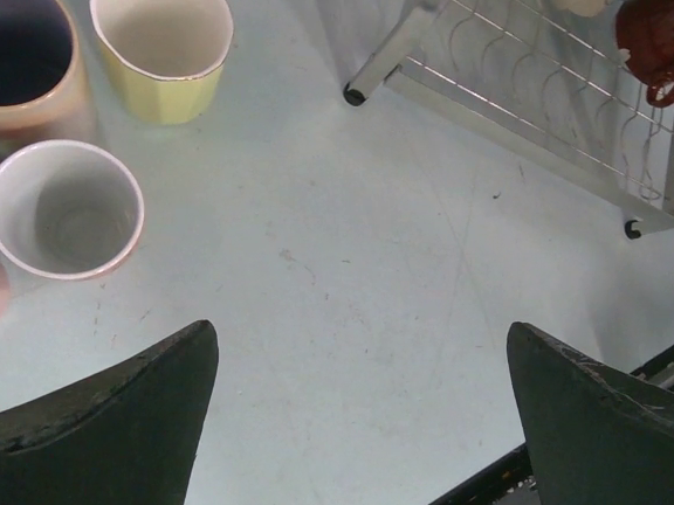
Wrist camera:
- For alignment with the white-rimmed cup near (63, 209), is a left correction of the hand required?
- Yep.
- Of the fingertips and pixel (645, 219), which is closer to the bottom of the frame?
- The fingertips.
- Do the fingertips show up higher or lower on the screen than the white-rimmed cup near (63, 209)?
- Lower.
